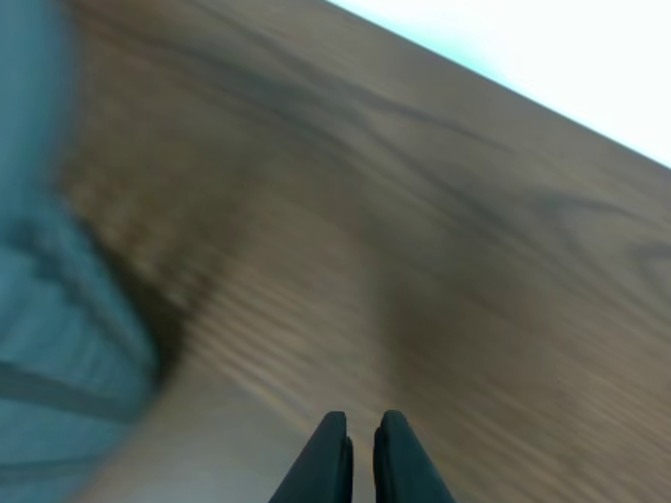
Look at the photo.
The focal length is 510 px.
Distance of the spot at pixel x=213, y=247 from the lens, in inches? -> 15.2
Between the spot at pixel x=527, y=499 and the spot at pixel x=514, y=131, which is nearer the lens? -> spot at pixel x=527, y=499
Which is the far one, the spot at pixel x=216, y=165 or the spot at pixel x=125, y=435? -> spot at pixel x=216, y=165
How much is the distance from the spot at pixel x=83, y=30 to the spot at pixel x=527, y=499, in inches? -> 20.8
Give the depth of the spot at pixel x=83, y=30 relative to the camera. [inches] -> 18.4
